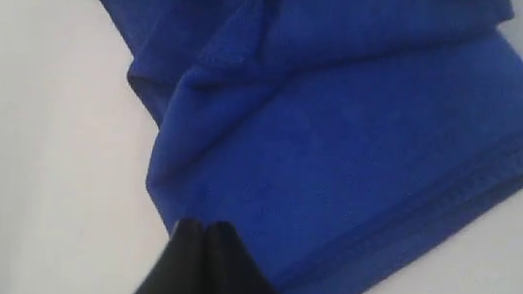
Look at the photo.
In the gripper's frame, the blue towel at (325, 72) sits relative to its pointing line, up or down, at 1.5 centimeters up.
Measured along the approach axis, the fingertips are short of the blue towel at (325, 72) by 12.4 centimeters.
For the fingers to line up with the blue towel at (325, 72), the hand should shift 6.0 centimeters right.
